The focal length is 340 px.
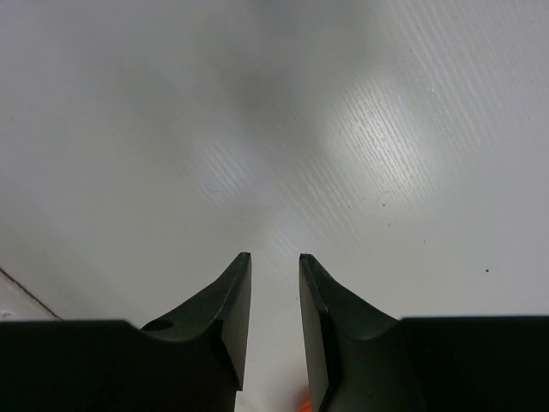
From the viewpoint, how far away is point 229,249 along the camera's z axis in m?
0.293

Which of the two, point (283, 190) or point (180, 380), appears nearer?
point (180, 380)

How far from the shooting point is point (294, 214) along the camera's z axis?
0.890ft

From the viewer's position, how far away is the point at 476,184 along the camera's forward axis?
245mm

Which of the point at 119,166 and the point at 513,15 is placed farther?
the point at 119,166

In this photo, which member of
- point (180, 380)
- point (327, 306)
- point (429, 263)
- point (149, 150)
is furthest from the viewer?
point (429, 263)

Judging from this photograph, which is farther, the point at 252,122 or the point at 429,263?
the point at 429,263

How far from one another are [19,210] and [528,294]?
449 millimetres

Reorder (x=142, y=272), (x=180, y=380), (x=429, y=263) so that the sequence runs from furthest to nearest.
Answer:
(x=142, y=272) → (x=429, y=263) → (x=180, y=380)

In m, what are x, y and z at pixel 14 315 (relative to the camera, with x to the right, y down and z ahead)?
(-0.282, 0.111, 0.354)

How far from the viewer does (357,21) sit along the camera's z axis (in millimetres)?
207

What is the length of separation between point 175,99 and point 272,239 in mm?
132

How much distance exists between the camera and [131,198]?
0.918ft

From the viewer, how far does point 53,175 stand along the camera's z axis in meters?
0.277

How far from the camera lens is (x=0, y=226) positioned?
30.6cm

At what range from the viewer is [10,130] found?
10.34 inches

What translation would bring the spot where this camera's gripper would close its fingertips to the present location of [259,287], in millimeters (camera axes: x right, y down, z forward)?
(-17, 49, 160)

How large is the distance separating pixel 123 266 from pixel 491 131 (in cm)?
32.0

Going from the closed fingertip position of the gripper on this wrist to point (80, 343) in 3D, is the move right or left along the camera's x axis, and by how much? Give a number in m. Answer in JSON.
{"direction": "left", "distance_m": 0.017}

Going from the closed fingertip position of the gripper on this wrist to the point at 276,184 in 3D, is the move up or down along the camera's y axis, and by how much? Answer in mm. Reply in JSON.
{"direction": "up", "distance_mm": 42}

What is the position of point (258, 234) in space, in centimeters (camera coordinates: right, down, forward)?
(-1.9, 2.1, 28.4)

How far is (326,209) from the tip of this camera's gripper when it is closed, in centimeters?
12.6

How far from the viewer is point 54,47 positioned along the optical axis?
231 millimetres

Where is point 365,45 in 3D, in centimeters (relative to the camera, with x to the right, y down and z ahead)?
(5.4, -10.4, 21.2)

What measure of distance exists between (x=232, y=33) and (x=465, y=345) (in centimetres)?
22.9

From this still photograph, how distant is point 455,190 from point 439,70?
8.7cm

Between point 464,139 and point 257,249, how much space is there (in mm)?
178
